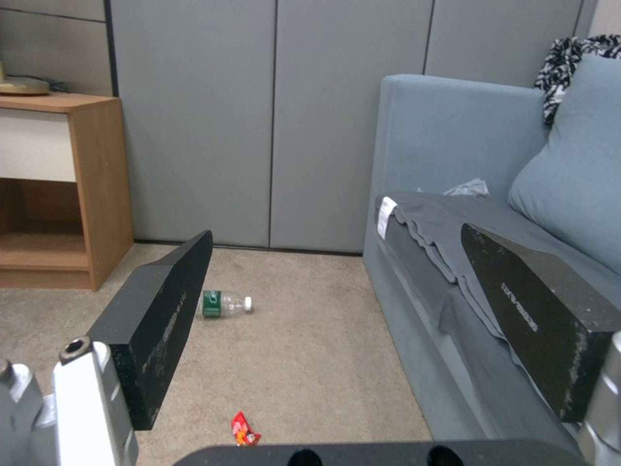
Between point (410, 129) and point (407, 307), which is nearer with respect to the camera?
point (407, 307)

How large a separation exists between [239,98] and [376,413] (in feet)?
2.663

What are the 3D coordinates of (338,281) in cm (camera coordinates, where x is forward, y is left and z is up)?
(112.3, -8.9, -13.5)

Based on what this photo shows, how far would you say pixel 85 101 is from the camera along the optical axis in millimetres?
824

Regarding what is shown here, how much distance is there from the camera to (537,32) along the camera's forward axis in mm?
1055

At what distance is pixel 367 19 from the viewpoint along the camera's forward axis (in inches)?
38.88

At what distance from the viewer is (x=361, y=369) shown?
31.46 inches

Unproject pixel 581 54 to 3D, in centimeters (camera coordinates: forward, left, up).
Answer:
(98.2, -84.4, 41.8)

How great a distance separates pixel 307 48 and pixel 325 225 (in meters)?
0.480

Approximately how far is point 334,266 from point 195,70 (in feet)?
2.284

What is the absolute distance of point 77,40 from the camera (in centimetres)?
92.6

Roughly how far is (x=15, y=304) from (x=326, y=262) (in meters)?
0.982

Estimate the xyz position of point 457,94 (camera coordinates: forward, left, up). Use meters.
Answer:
(0.962, -0.440, 0.317)

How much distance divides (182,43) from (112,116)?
268 mm

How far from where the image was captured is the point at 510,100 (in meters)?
0.981

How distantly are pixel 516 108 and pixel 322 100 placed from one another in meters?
0.619

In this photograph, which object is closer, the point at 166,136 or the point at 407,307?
the point at 407,307

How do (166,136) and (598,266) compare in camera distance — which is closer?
(598,266)

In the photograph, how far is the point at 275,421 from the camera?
0.652 metres

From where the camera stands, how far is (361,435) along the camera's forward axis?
659 mm

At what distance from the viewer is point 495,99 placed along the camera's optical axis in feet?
3.205
